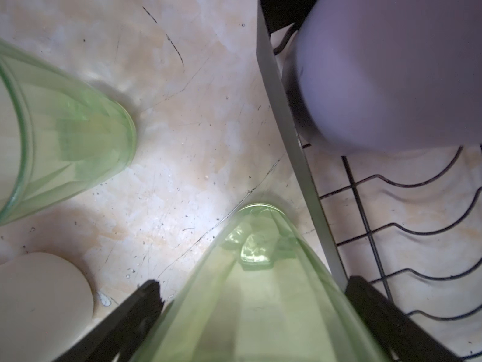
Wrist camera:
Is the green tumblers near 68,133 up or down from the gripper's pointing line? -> up
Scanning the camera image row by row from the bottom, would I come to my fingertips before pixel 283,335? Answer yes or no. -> no
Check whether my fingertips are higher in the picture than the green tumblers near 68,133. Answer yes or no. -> no
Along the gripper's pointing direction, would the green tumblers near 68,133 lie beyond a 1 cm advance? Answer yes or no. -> yes
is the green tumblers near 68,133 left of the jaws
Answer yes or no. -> yes
